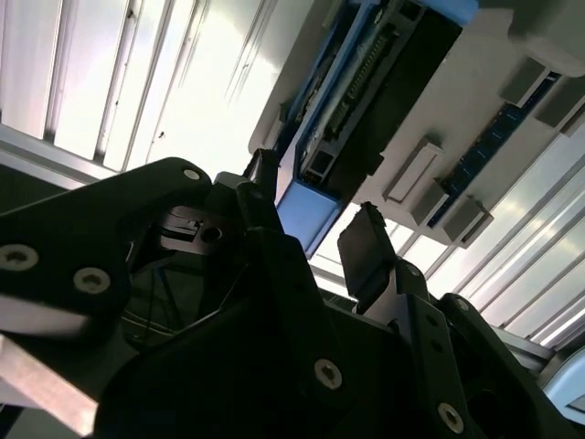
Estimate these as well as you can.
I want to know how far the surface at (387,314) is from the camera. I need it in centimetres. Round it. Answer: 10 centimeters
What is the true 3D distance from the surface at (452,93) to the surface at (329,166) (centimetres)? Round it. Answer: 18 centimeters
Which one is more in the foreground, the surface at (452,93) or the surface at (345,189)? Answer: the surface at (345,189)
